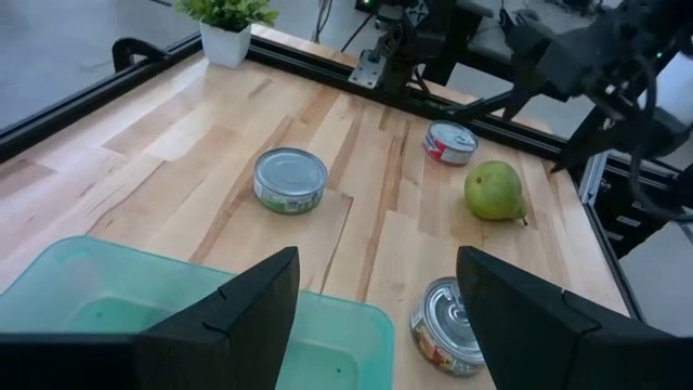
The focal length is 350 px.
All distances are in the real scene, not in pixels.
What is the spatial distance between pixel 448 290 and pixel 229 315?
310 millimetres

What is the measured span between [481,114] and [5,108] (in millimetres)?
2094

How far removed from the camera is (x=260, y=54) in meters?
0.661

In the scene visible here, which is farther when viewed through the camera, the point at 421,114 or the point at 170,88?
the point at 421,114

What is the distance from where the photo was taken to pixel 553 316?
6.5 cm

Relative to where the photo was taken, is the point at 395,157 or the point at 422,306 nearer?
the point at 422,306

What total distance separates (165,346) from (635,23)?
0.394 metres

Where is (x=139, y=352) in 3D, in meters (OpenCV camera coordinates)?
(-0.022, 0.016, 0.036)

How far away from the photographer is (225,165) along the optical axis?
1.450 ft

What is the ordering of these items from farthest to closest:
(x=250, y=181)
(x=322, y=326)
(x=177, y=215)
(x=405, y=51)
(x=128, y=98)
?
(x=405, y=51)
(x=128, y=98)
(x=250, y=181)
(x=177, y=215)
(x=322, y=326)

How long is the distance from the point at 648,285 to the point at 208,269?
228.5 cm

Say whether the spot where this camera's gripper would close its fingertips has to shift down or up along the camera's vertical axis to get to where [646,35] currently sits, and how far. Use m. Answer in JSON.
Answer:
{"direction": "up", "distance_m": 0.154}

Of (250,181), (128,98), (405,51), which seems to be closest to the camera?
(250,181)

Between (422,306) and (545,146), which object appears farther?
(545,146)

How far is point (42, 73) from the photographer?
1.872 m

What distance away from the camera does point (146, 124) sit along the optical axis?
46.2 centimetres

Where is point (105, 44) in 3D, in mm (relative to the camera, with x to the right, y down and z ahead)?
(-1577, -990, 2239)

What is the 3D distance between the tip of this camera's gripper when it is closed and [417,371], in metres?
0.247

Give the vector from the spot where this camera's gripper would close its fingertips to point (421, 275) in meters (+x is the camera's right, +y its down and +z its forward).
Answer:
(0.070, 0.067, 0.280)

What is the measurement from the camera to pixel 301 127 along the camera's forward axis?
0.543 m

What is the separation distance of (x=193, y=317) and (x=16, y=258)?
1.145ft

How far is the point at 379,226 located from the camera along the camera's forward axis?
428 mm

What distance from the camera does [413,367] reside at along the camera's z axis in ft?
1.021

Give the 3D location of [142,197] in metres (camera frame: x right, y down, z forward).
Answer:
(-0.223, -0.001, 0.375)

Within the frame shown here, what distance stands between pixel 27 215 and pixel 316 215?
0.919 ft

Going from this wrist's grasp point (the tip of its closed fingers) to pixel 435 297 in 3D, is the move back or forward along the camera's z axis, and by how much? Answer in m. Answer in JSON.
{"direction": "forward", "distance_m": 0.222}

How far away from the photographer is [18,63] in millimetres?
1885
